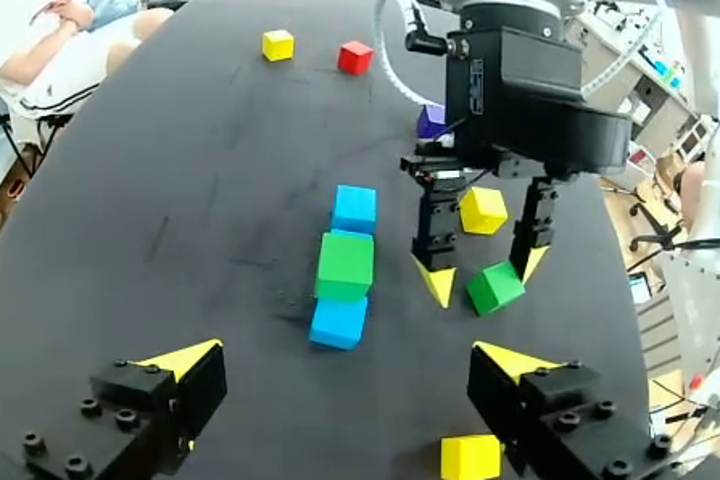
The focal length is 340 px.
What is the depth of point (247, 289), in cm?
23.1
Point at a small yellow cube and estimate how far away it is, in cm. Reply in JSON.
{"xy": [277, 42], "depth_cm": 37.0}
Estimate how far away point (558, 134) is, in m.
0.118
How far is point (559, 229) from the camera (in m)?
0.320
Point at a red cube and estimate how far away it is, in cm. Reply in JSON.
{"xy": [353, 62], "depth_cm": 38.5}
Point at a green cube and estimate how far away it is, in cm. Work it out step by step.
Pixel: (347, 255)
Opposite edges: (344, 234), (344, 300)
Size in pixels = 300 − 234 = 66 px
Actual size ≈ 3.9 cm
Depth = focal length × actual size ÷ size in pixels = 340 × 3.9 ÷ 66 = 20.1 cm
